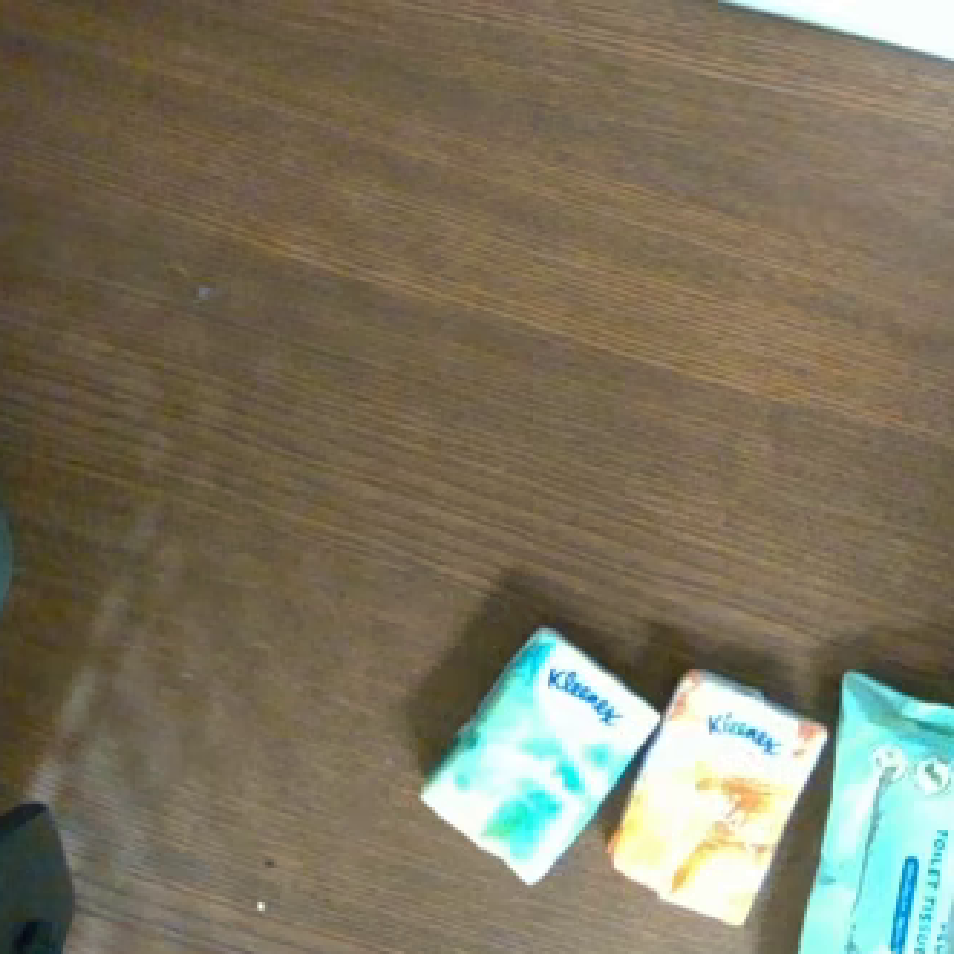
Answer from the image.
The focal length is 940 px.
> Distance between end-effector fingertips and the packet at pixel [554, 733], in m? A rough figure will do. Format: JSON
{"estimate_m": 0.24}
